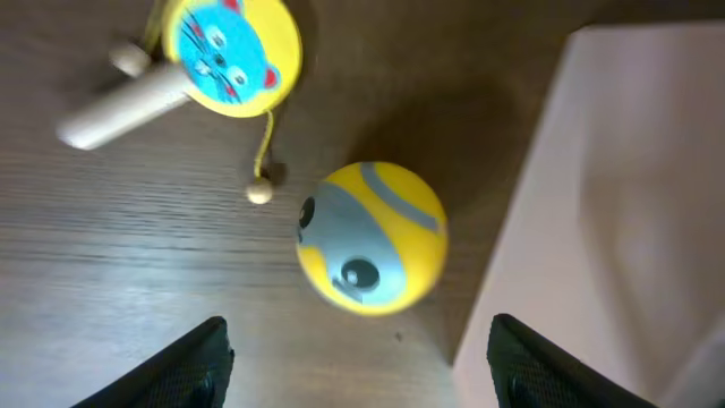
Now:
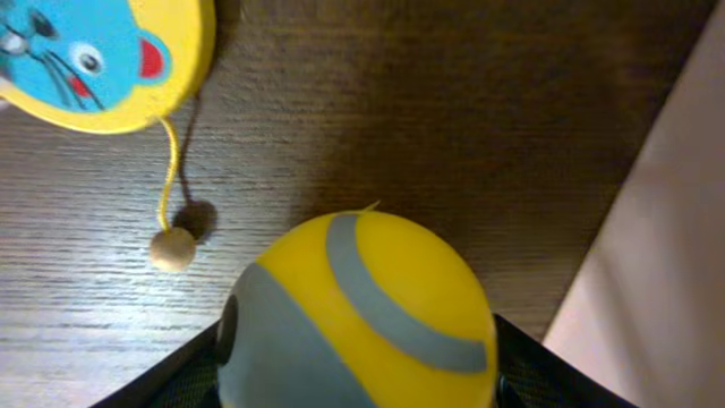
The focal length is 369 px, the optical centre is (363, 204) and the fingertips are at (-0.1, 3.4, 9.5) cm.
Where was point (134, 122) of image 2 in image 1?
[254, 112]
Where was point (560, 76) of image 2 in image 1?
[484, 102]
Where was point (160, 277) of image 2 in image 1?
[242, 213]
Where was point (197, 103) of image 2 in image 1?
[285, 107]
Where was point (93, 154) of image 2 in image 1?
[223, 134]
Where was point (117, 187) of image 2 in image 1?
[230, 153]
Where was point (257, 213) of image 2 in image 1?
[310, 171]
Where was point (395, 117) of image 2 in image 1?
[395, 120]
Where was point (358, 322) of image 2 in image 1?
[380, 201]
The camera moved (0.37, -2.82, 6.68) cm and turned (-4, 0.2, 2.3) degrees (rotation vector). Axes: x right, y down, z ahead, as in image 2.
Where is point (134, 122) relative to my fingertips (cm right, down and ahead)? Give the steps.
In image 1: (254, 112)
Lens distortion: small
Without the rotation = (254, 112) rotated by (4, -0.2, -2.3) degrees = (246, 89)
Shift in x = 246 - 134 = 112 px
Pixels from centre = 246 - 363 = -117 px
Depth = (focal length * move right - pixels from centre * move ahead) / shift = (369 * 0.37 - (-117) * 6.68) / 112 = (136.53 - (-781.56)) / 112 = 918.09 / 112 = 8.2 cm
Right of the camera = (x - centre x) * depth / focal length = (134 - 363) * 8.2 / 369 = -5.1 cm
Down from the camera = (y - centre y) * depth / focal length = (122 - 204) * 8.2 / 369 = -1.8 cm
Offset = (right, down, depth) - fingertips = (-5.1, -1.8, 8.2) - (-0.1, 3.4, 9.5) = (-5.0, -5.2, -1.3) cm
Is that point where the fingertips would close? no
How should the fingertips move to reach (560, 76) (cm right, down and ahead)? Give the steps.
In image 1: (484, 102)
Lens distortion: small
Without the rotation = (484, 102) rotated by (4, -0.2, -2.3) degrees = (480, 69)
Shift in x = 480 - 560 = -80 px
Pixels from centre = 480 - 363 = 117 px
Depth = (focal length * move right - pixels from centre * move ahead) / shift = (369 * 0.37 - 117 * 6.68) / (-80) = (136.53 - 781.56) / (-80) = -645.03 / (-80) = 8.1 cm
Right of the camera = (x - centre x) * depth / focal length = (560 - 363) * 8.1 / 369 = 4.3 cm
Down from the camera = (y - centre y) * depth / focal length = (76 - 204) * 8.1 / 369 = -2.8 cm
Offset = (right, down, depth) - fingertips = (4.3, -2.8, 8.1) - (-0.1, 3.4, 9.5) = (4.4, -6.2, -1.4) cm
Is that point where the fingertips would close? no
